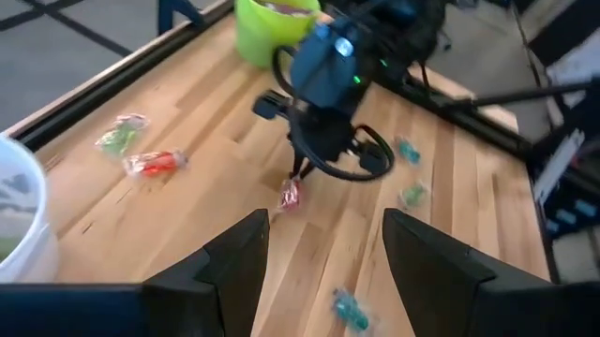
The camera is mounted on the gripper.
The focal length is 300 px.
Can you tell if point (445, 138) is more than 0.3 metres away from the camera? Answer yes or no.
yes
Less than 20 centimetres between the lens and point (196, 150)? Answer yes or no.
no
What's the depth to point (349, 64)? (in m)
0.263
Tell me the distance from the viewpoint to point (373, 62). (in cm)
29.1
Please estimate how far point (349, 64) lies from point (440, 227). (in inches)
13.1
